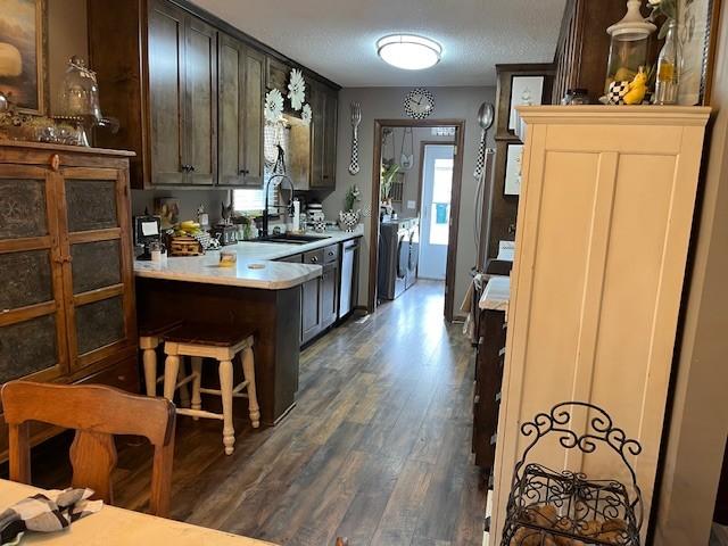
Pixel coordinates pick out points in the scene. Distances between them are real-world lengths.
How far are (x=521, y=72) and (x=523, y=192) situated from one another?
3152 mm

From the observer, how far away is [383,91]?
5422 mm

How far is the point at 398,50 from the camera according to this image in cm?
365

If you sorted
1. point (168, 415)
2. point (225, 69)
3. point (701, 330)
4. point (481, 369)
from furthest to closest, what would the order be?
point (225, 69)
point (481, 369)
point (701, 330)
point (168, 415)

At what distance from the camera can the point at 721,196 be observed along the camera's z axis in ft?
4.46

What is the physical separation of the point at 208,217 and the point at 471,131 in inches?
106

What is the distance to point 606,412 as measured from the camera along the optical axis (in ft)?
5.24

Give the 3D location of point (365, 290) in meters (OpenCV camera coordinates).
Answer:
(0.02, 0.19, 5.74)

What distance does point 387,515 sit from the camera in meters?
2.25

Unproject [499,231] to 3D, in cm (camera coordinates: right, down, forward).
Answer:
(113, -35, 443)

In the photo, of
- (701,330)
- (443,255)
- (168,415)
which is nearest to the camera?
(168,415)

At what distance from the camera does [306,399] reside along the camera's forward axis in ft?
11.2

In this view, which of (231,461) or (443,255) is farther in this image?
(443,255)

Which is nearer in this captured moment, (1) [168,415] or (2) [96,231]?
(1) [168,415]

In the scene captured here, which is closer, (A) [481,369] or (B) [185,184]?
(A) [481,369]

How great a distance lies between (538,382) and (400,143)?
6.58 m

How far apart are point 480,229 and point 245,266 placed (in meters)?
2.70

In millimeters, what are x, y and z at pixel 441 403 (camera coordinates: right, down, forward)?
(505, 844, 3439)

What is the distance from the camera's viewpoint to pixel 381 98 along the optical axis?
5.43m

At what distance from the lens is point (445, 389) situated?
367cm

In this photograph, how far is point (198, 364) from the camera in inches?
118

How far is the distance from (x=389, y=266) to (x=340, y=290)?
4.72 ft

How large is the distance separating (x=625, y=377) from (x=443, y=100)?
164 inches
